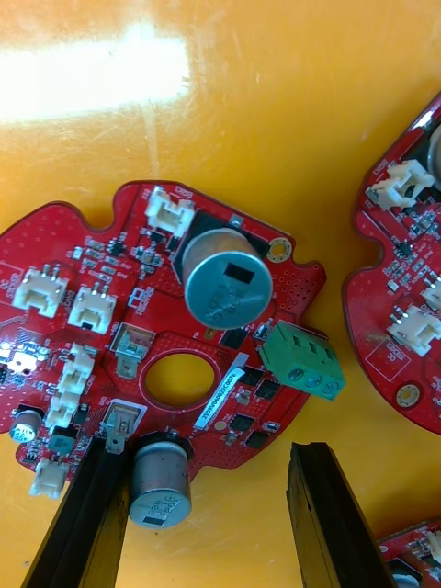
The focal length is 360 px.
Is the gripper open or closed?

The gripper is open.

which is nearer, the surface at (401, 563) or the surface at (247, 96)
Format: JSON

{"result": "surface at (247, 96)"}

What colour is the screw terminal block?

The screw terminal block is green.

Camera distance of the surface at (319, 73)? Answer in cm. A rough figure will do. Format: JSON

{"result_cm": 7}

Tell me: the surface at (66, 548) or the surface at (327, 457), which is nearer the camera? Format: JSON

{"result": "surface at (66, 548)"}

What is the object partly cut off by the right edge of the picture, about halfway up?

A red circuit board

